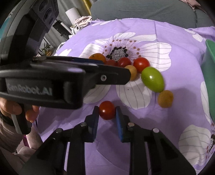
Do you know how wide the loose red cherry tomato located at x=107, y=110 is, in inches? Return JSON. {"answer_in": 0.9}
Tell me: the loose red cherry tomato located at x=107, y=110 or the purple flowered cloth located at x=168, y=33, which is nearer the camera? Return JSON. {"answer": "loose red cherry tomato"}
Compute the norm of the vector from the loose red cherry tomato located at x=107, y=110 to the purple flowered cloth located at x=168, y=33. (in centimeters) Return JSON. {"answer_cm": 31.4}
